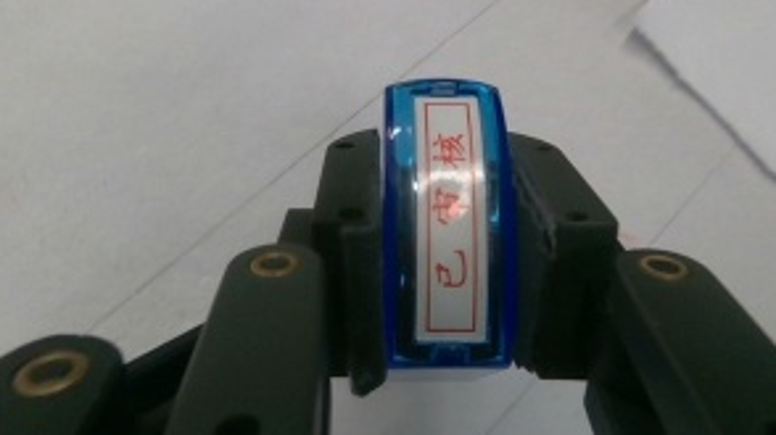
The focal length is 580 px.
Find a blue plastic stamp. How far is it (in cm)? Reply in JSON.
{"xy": [447, 156], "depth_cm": 10.2}
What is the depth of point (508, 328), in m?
0.100
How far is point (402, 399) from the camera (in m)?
0.149
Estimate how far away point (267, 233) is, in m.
0.161
